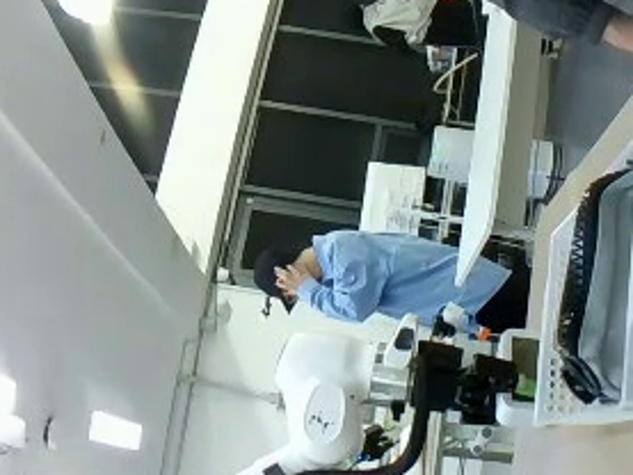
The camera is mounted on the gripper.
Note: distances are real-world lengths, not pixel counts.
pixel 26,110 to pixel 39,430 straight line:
141 cm
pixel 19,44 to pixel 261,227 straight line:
308 cm
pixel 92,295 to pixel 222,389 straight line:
197 cm
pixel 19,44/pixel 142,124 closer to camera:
Pixel 19,44
